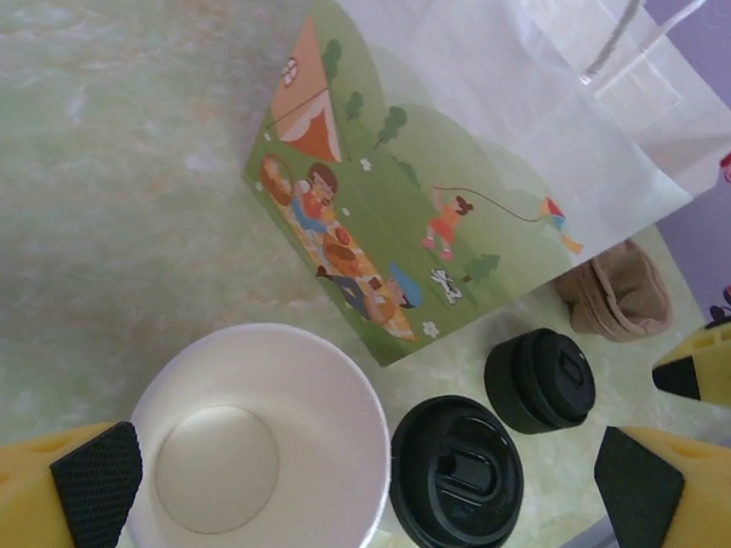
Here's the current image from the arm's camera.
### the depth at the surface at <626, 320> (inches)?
18.8 inches

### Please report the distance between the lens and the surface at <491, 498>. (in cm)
26.4 centimetres

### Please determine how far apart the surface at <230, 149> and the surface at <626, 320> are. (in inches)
16.4 inches

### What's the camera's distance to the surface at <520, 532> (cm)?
40.2 centimetres

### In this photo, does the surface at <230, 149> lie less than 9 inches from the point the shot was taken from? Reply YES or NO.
NO

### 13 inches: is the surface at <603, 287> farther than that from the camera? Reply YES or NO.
YES

